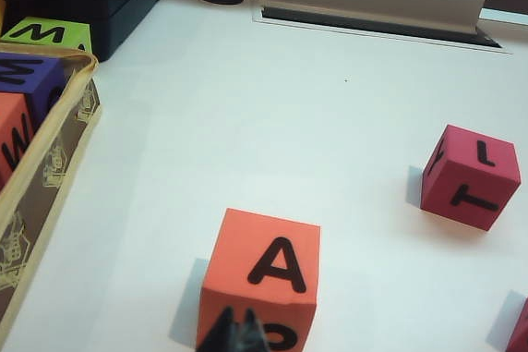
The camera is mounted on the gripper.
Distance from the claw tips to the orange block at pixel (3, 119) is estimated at 21.6 cm.
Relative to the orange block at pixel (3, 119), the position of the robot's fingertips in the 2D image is lower.
